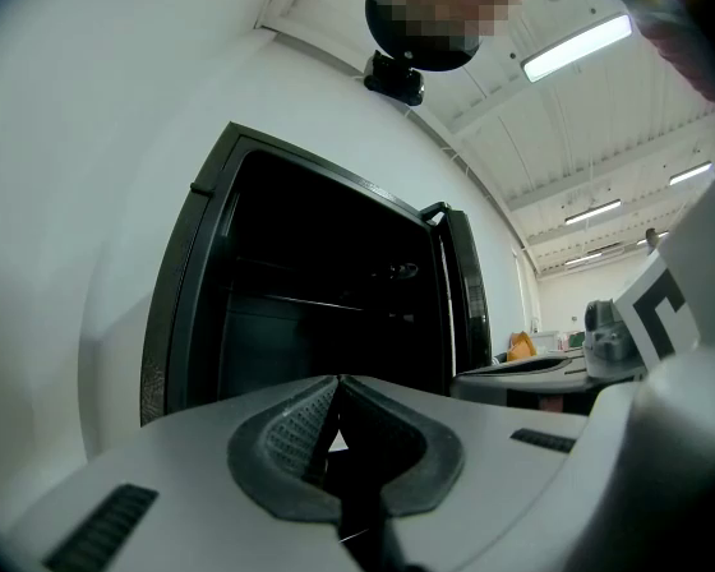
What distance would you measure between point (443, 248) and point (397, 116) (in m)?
1.412

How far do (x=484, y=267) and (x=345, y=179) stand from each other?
4.922 feet

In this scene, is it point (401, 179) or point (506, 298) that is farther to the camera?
point (506, 298)

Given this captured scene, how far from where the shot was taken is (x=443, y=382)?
0.280 m

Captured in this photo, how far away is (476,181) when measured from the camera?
1.760 m

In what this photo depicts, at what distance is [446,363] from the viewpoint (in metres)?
0.286

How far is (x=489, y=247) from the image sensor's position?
153.4 centimetres

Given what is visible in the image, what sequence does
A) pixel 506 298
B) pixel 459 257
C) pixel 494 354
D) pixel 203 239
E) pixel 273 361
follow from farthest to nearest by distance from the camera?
pixel 506 298 → pixel 494 354 → pixel 273 361 → pixel 459 257 → pixel 203 239

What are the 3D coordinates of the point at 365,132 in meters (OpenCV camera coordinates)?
(0.061, -0.807, 0.853)

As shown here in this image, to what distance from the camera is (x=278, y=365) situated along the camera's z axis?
0.385 m

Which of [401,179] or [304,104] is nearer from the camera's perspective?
[304,104]

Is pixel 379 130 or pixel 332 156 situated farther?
pixel 379 130

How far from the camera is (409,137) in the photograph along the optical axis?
1.120 m

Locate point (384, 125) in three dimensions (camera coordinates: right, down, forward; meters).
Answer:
(0.191, -0.982, 0.982)

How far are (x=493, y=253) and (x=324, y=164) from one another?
185.8 centimetres

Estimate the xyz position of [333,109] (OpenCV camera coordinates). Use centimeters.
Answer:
(-9.7, -89.2, 75.8)

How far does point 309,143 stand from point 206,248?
74.3 centimetres

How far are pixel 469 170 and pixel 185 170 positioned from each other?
2291mm

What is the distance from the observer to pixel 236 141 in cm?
16.0

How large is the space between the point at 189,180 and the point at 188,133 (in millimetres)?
203

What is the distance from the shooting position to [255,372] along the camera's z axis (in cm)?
35.2

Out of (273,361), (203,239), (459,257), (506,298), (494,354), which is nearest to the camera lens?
(203,239)

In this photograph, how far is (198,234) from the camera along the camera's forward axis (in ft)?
0.423
